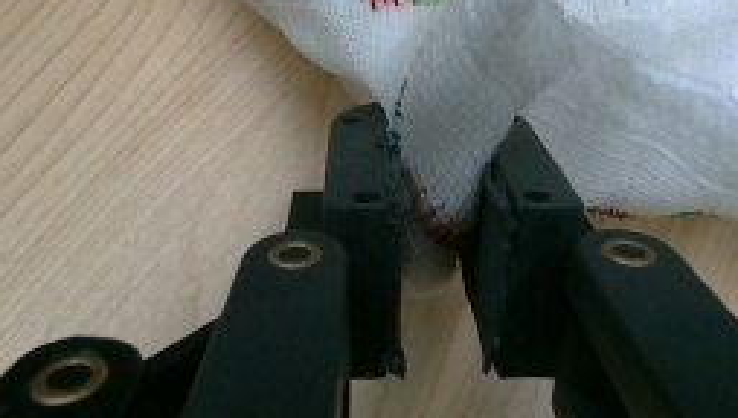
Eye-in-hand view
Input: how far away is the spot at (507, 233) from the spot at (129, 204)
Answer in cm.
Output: Approx. 8.2 centimeters
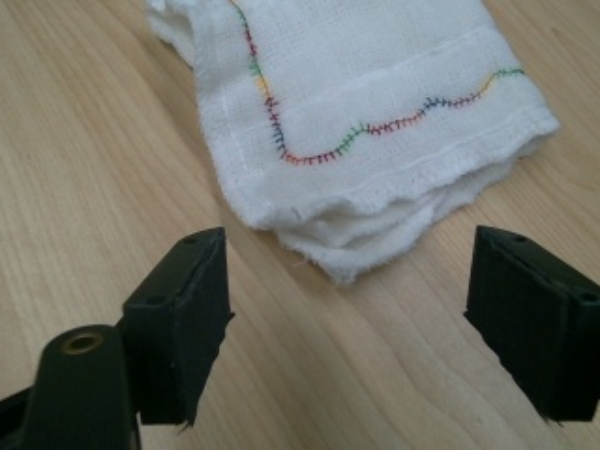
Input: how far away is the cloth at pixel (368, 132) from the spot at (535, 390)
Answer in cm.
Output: Approx. 11.0 centimeters
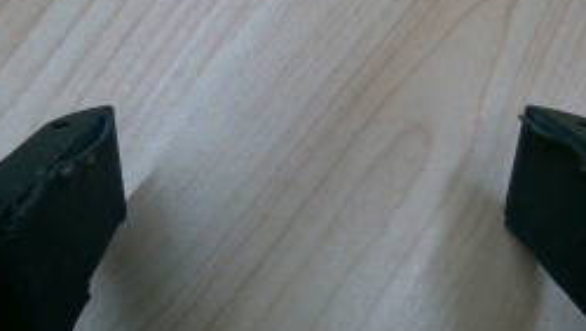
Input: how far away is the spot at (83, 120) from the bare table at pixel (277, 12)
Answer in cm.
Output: Approx. 5.8 centimeters
